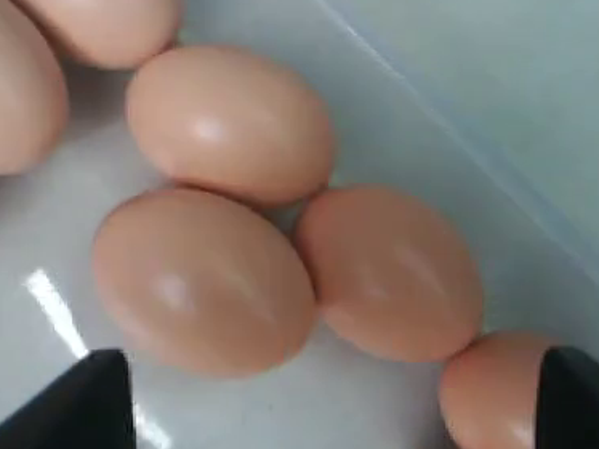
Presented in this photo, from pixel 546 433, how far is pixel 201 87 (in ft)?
0.40

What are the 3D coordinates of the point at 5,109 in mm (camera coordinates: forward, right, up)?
(182, -67, 26)

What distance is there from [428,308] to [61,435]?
0.13m

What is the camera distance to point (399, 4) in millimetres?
285

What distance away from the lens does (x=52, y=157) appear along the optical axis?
0.730 feet

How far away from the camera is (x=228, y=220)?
0.19 m

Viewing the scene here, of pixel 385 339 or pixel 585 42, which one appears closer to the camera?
pixel 385 339

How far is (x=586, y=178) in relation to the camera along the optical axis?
0.29 m

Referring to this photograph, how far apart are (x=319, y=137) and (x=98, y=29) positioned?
0.205 ft

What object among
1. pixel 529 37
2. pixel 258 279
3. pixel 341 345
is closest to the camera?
pixel 258 279

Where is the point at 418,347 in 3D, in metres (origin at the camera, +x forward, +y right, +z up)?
(0.208, 0.031, -0.032)

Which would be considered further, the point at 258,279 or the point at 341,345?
the point at 341,345

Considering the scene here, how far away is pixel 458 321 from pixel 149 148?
9.3cm

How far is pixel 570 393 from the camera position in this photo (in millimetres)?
103

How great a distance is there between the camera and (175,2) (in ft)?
0.69

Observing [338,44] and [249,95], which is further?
[338,44]

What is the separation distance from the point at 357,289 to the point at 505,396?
0.05 meters

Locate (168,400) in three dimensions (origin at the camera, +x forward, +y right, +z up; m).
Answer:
(0.212, -0.034, -0.046)

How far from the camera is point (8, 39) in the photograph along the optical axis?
0.608ft

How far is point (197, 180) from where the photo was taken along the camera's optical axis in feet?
0.67

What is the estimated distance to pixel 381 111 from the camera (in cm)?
26.8

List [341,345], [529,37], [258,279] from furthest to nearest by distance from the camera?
1. [529,37]
2. [341,345]
3. [258,279]

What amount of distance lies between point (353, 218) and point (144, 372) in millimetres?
69
